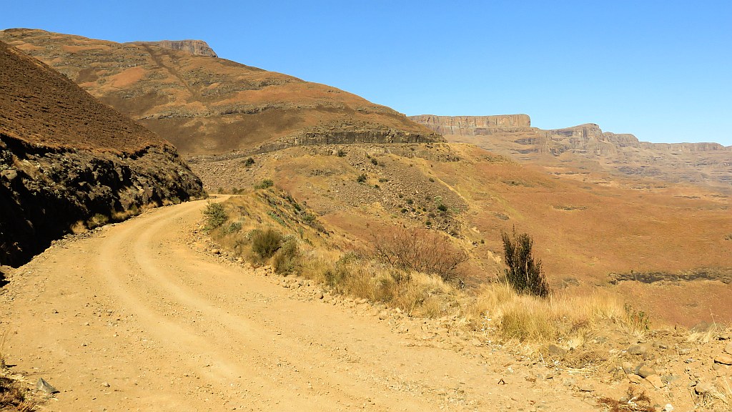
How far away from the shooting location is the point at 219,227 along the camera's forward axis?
14188 mm

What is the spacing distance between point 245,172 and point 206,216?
31.7 metres

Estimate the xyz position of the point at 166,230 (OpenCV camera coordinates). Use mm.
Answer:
(-7132, 880, 14359)

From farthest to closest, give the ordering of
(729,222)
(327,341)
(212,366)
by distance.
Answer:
(729,222)
(327,341)
(212,366)

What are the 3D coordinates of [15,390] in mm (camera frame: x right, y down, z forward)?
(-3425, 1798, 3930)

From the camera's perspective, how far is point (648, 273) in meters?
31.8

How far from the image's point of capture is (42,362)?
4930 mm

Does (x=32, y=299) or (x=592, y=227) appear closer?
(x=32, y=299)

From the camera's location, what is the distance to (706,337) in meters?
5.25

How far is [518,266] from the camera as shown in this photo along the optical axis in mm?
11844

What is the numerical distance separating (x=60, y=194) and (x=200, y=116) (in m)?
60.2

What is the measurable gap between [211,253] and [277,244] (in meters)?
2.17

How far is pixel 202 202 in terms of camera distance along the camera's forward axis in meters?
22.0

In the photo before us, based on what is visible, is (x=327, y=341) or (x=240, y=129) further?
(x=240, y=129)

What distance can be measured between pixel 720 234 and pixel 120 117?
170 feet

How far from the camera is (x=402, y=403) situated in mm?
4586

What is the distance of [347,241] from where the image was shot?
2484cm

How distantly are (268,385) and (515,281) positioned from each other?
7.68m

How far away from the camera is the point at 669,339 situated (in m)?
5.71

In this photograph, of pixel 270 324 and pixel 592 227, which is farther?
pixel 592 227

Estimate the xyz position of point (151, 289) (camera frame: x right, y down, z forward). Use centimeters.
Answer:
(-445, 173, 837)

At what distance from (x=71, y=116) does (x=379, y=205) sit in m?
25.4

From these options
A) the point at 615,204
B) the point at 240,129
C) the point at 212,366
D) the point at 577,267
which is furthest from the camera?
the point at 240,129
